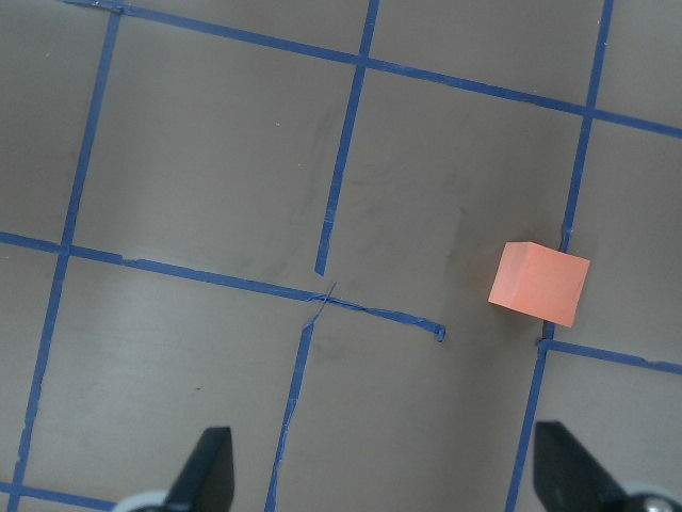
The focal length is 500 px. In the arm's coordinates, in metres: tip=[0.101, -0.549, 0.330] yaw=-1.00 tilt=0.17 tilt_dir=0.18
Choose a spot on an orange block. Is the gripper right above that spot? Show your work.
Orange block: pixel (538, 280)
Going straight down, the gripper lands at: (337, 335)
Gap right in the image ≈ 0.176 m
Gap up in the image ≈ 0.049 m
Image right, in the arm's axes = (cos(yaw), sin(yaw)) = (cos(-1.00), sin(-1.00)) = (0.540, -0.841)
Image up, in the arm's axes = (-sin(yaw), cos(yaw)) = (0.841, 0.540)
Move = gap right · image right + gap up · image up = 0.176 · (0.540, -0.841) + 0.049 · (0.841, 0.540) = (0.136, -0.122) m
New position = tip + move = (0.101, -0.549) + (0.136, -0.122) = (0.237, -0.671) m
Length of the move = √(0.136² + (-0.122)²) = 0.183 m
Lined up (within 0.02 m)? 0.183 ≥ 0.02, so no
